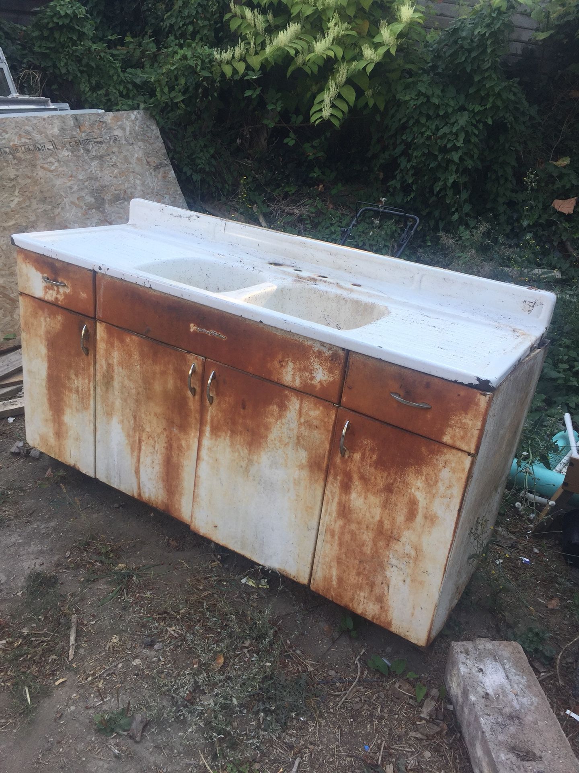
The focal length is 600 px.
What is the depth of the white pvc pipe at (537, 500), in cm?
357.4
